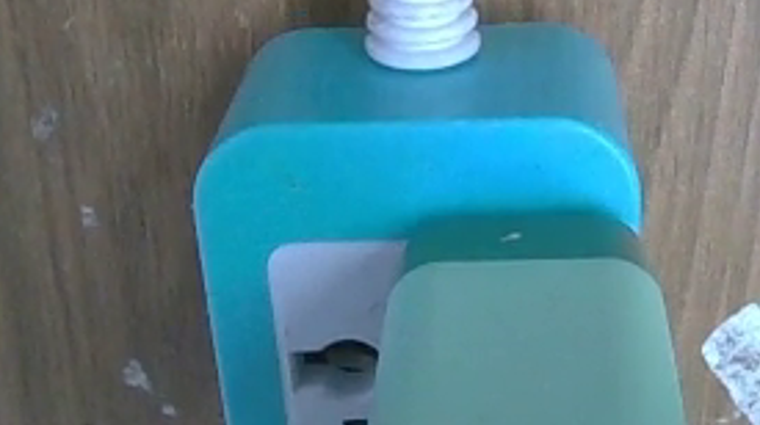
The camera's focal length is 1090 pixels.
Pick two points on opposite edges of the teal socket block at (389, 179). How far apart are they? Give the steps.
True size ≈ 5.6 cm
Edge pixels: (209, 306), (591, 38)
Size in pixels = √((591 - 209)² + (306 - 38)²) = 467 px
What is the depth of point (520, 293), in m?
0.099
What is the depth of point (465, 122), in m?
0.114
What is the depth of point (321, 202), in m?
0.116
